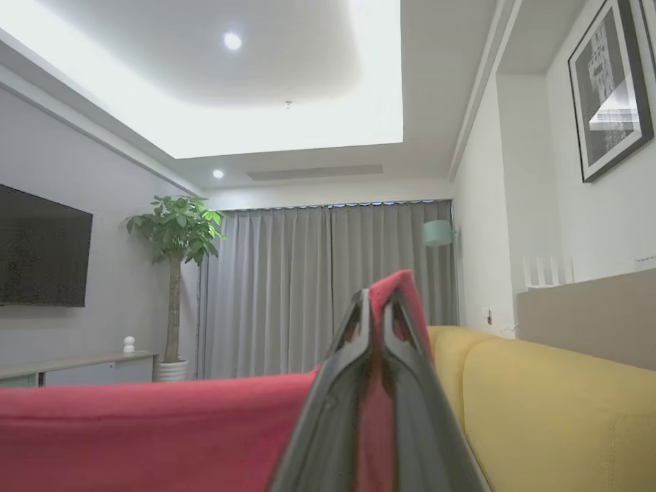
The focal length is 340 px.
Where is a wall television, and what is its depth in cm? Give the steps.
Pixel: (3, 239)
Endpoints: (7, 305), (13, 188)
Apparent size = √((13 − 7)² + (305 − 188)²) = 117 px
Real size ≈ 69.8 cm
Distance from the camera = focal length × real size / apparent size = 340 × 69.8 / 117 = 202.8 cm
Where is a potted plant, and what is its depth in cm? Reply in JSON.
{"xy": [175, 230], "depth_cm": 304.1}
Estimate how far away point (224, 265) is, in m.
3.90
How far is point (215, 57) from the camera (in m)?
2.19
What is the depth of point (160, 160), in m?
3.27
